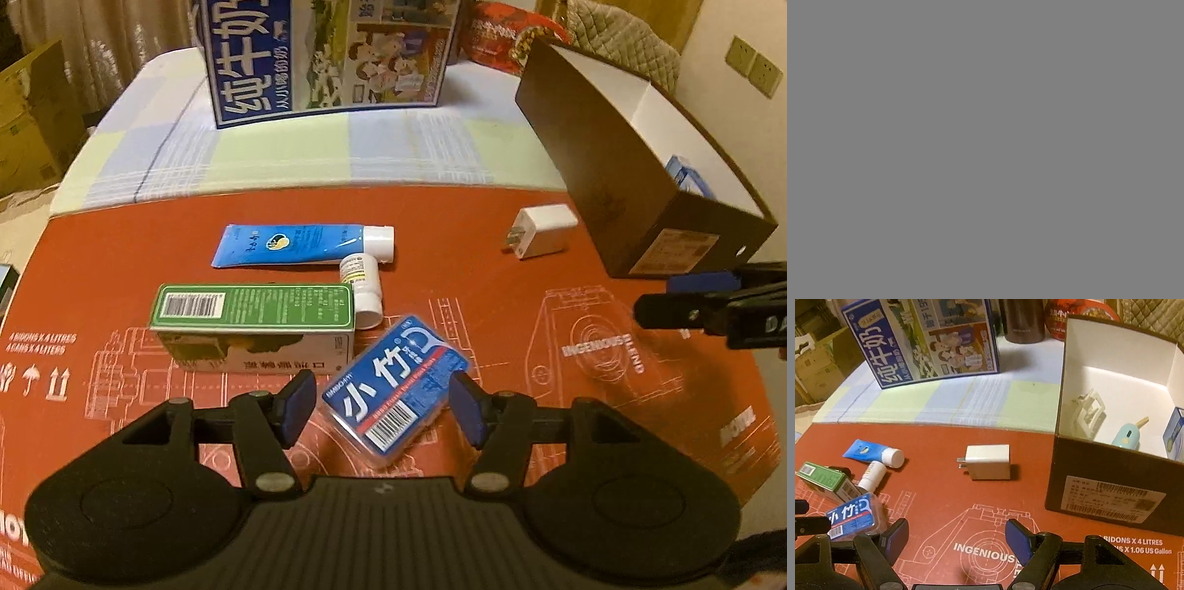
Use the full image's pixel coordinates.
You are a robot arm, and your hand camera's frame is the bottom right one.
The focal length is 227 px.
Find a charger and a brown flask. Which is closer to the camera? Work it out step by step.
Charger: pixel (988, 462), depth ≈ 25.4 cm
Brown flask: pixel (1022, 309), depth ≈ 41.8 cm
Depths: 25.4 < 41.8
Answer: charger
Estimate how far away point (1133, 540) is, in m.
0.184
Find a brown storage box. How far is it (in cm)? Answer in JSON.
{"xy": [1117, 493], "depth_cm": 16.3}
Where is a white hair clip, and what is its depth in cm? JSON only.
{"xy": [1089, 411], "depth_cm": 26.9}
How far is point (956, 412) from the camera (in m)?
0.375
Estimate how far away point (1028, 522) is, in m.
0.236
